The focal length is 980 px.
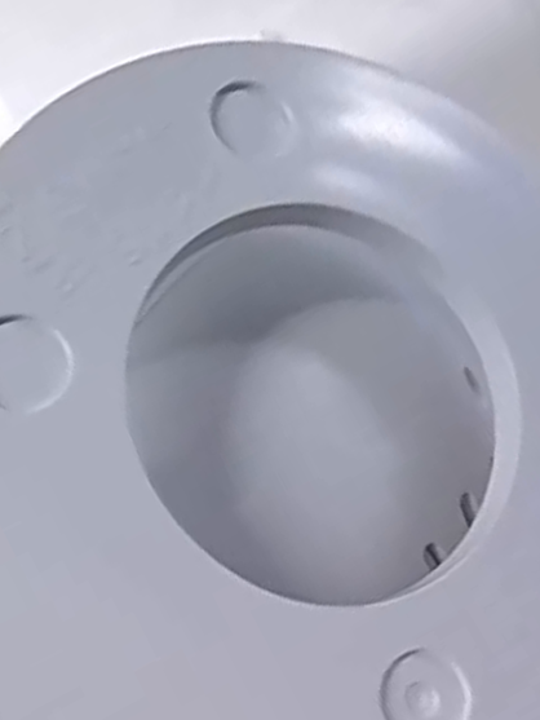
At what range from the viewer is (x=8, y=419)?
104 millimetres

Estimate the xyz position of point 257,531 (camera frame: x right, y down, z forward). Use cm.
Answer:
(-0.2, 2.2, 12.4)

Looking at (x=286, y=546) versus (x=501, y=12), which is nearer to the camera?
(x=286, y=546)

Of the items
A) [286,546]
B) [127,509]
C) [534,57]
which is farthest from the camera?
[534,57]

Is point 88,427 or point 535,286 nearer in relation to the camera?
point 88,427

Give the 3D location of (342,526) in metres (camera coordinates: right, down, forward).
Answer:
(0.010, 0.022, 0.128)

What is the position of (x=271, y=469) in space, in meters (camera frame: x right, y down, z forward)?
(0.000, 0.015, 0.127)

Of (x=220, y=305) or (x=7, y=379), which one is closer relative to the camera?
(x=7, y=379)

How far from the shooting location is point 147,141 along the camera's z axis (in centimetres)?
11.8

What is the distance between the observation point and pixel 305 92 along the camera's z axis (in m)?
0.128

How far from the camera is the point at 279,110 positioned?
0.126 meters

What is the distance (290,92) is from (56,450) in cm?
5.6

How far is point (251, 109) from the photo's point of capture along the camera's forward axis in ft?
0.410

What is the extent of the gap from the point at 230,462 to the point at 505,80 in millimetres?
226

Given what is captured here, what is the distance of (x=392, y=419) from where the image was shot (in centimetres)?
13.4

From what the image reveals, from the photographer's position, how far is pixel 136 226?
4.50 inches

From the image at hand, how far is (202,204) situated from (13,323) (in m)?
0.027

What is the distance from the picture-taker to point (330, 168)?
12.5 cm

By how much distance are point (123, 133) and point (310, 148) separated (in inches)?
0.94

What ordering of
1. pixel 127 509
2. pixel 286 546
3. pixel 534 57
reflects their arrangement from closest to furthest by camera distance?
pixel 127 509 < pixel 286 546 < pixel 534 57

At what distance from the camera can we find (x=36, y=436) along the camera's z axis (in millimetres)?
104
